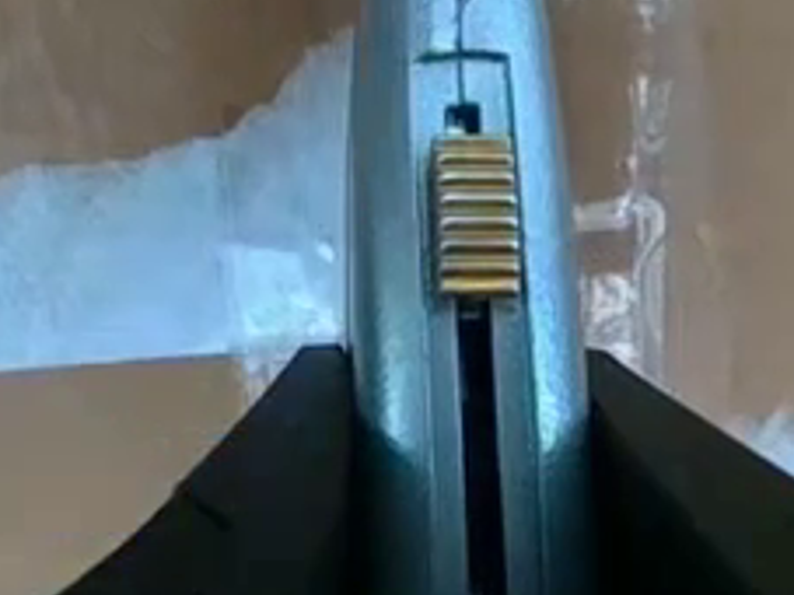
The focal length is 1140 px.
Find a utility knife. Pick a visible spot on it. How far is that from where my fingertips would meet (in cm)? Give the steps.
Where the fingertips would meet: at (462, 407), depth: about 10.9 cm
Utility knife: at (466, 176), depth: about 8.9 cm
Ahead = object depth - fingertip depth = 8.9 - 10.9 = -2.0 cm
Right of the fingertips: about -0.2 cm
Down from the fingertips: about -2.1 cm
Straight-line distance = sqrt(ahead^2 + right^2 + down^2) = sqrt((-2.0)^2 + (-0.2)^2 + (-2.1)^2) = 2.9 cm
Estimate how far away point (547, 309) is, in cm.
8.8
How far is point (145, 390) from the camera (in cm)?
13.8
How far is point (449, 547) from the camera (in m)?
0.08
